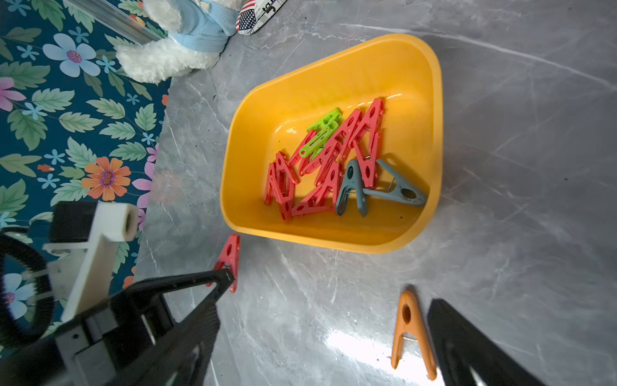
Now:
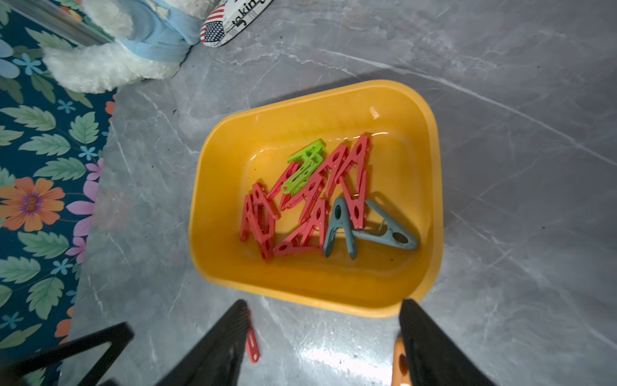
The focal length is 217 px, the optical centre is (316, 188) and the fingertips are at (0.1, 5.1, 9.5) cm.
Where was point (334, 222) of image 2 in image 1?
[346, 182]
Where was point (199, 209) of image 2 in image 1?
[229, 174]
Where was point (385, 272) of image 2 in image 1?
[394, 228]
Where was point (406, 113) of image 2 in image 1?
[416, 68]
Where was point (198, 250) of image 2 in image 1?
[227, 205]
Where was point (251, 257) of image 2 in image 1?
[273, 218]
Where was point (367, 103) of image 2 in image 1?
[378, 63]
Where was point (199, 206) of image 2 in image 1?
[229, 172]
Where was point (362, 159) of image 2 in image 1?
[374, 122]
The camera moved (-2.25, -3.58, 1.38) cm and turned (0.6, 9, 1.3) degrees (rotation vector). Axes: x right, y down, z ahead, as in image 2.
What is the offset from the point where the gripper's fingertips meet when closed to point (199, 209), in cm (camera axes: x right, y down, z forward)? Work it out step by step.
Match in image 1: (229, 174)
Lens distortion: small
Corrected for the turn = (229, 174) rotated by (-0.6, -9, -1.3) degrees = (186, 178)
Parallax in y = 178 - 209 = -31 px
Pixels from centre = 178 - 188 = -10 px
Depth = (focal length × move down - pixels from centre × move ahead) / parallax = (217 × (-3.58) - (-10) × 1.38) / (-31) = (-776.86 - (-13.8)) / (-31) = -763.06 / (-31) = 24.6 cm
Right of the camera ≈ -13.3 cm
Down from the camera ≈ 2.2 cm
From the fingertips = (right, down, depth) - fingertips = (-13.3, 2.2, 24.6) - (0.1, 5.1, 9.5) = (-13.4, -2.9, 15.1) cm
Between the fingers? no
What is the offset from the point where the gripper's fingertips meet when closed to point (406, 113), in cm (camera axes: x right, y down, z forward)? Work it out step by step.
Match in image 1: (416, 68)
Lens distortion: small, but non-square pixels can throw off triangulation
Depth by eye ≈ 18.4 cm
Right of the camera ≈ 7.6 cm
Down from the camera ≈ -5.9 cm
From the fingertips = (right, down, depth) - fingertips = (7.6, -5.9, 18.4) - (0.1, 5.1, 9.5) = (7.5, -11.0, 8.9) cm
Between the fingers? no
